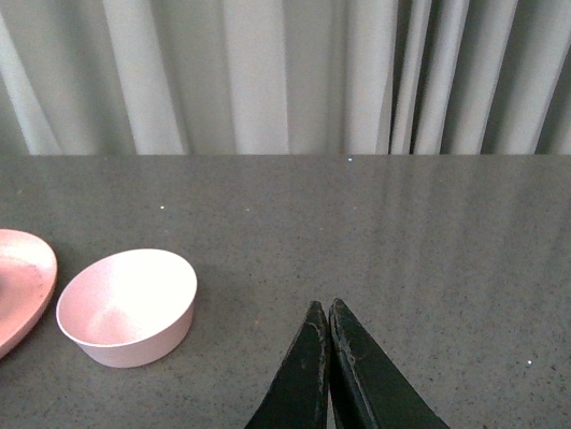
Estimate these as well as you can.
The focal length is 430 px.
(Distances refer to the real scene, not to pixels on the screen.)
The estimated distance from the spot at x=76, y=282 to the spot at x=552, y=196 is 628 millimetres.
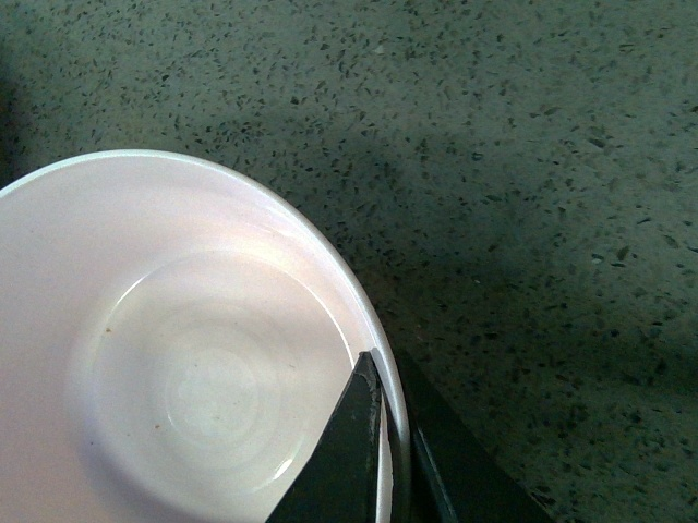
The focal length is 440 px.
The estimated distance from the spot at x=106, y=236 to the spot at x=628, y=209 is 146 millimetres.
